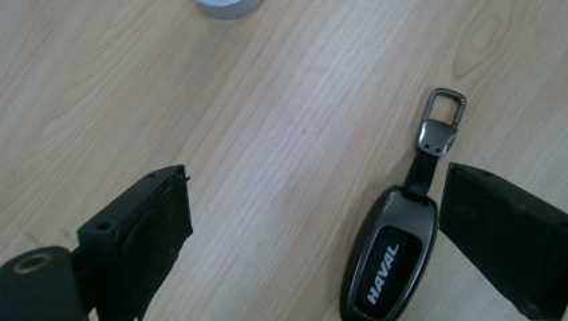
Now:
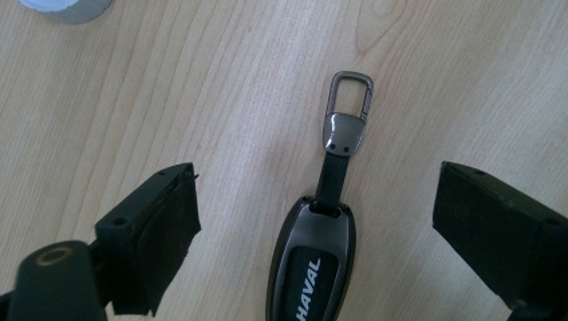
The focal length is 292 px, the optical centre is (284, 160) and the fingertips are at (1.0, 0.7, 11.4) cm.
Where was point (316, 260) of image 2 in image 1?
[395, 245]
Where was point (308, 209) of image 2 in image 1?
[400, 194]
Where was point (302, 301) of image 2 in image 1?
[375, 283]
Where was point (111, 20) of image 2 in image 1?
[253, 20]
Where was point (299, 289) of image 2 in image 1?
[375, 271]
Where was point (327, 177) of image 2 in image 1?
[420, 170]
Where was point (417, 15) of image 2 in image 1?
[507, 54]
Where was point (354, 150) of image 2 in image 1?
[443, 152]
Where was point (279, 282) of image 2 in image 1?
[362, 258]
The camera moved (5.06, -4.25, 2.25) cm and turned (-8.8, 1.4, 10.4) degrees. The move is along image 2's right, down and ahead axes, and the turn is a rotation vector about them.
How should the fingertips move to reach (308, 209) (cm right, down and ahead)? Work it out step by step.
In image 1: (400, 194)
Lens distortion: small
Without the rotation = (400, 194) rotated by (8.8, -1.4, -10.4) degrees = (392, 129)
Disparity in x = 392 - 308 = 84 px
Pixels from centre = 392 - 284 = 108 px
Depth = (focal length × move right - pixels from centre × move ahead) / disparity = (292 × 5.06 - 108 × 2.25) / 84 = (1477.52 - 243) / 84 = 1234.52 / 84 = 14.7 cm
Right of the camera = (x - centre x) × depth / focal length = (308 - 284) × 14.7 / 292 = 1.2 cm
Down from the camera = (y - centre y) × depth / focal length = (209 - 160) × 14.7 / 292 = 2.5 cm
From the fingertips = (right, down, depth) - fingertips = (1.2, 2.5, 14.7) - (1.0, 0.7, 11.4) = (0.2, 1.8, 3.3) cm
Between the fingers? no
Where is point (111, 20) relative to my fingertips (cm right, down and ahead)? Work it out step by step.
In image 1: (253, 20)
Lens distortion: small
Without the rotation = (253, 20) rotated by (8.8, -1.4, -10.4) degrees = (211, -31)
Disparity in x = 211 - 111 = 100 px
Pixels from centre = 211 - 284 = -73 px
Depth = (focal length × move right - pixels from centre × move ahead) / disparity = (292 × 5.06 - (-73) × 2.25) / 100 = (1477.52 - (-164.25)) / 100 = 1641.77 / 100 = 16.4 cm
Right of the camera ≈ -9.8 cm
Down from the camera ≈ -8.0 cm
From the fingertips = (right, down, depth) - fingertips = (-9.8, -8.0, 16.4) - (1.0, 0.7, 11.4) = (-10.8, -8.7, 5.0) cm
Between the fingers? no
